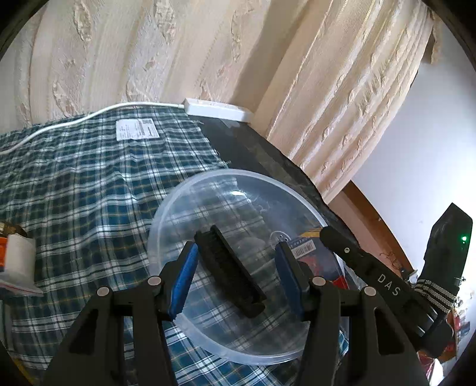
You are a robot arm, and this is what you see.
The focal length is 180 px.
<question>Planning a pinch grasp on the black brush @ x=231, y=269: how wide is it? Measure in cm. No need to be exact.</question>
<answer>3 cm.</answer>
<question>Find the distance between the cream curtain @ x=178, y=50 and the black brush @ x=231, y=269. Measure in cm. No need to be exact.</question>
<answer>39 cm.</answer>
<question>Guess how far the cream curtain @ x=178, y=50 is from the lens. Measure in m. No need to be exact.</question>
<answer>0.27 m.</answer>
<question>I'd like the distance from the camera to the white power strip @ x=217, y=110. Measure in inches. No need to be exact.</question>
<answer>16 in.</answer>
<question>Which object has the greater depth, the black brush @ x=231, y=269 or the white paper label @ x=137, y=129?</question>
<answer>The white paper label.</answer>
